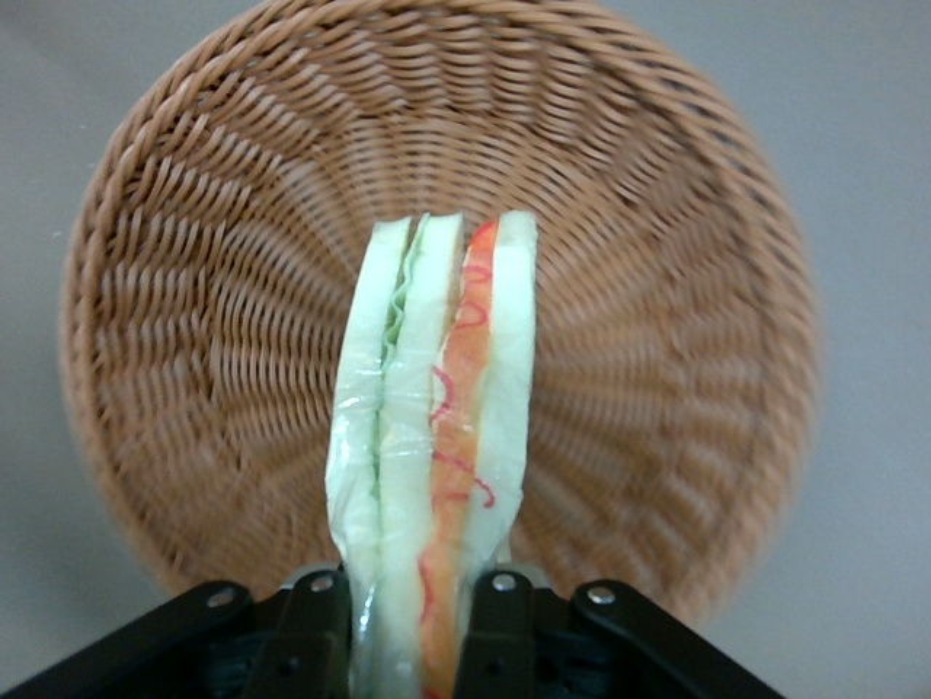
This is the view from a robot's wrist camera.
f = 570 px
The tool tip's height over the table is 0.113 m.
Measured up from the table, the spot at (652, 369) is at 0.015 m.
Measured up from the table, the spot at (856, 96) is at 0.000 m.
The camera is 0.264 m above the table.
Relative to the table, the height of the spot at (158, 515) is 0.045 m.
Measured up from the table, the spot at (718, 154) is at 0.056 m.
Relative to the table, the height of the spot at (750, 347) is 0.045 m.
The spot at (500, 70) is 0.033 m above the table.
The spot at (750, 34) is 0.000 m above the table.
